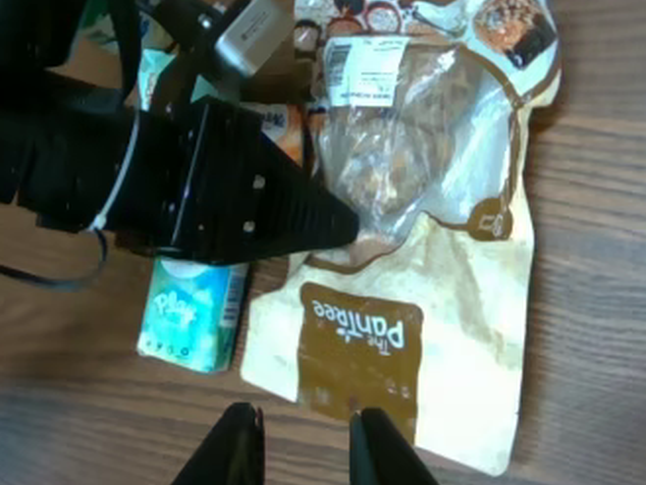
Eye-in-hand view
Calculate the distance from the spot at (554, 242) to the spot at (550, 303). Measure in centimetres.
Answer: It comes to 2.8 cm.
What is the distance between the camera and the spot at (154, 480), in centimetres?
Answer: About 39.3 cm from the camera.
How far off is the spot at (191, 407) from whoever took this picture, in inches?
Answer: Somewhere near 15.2 in.
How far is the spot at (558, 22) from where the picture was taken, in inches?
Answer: Depth: 12.3 in.
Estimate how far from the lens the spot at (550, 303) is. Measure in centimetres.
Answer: Maybe 29.9 cm.
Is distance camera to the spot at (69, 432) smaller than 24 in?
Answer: Yes.
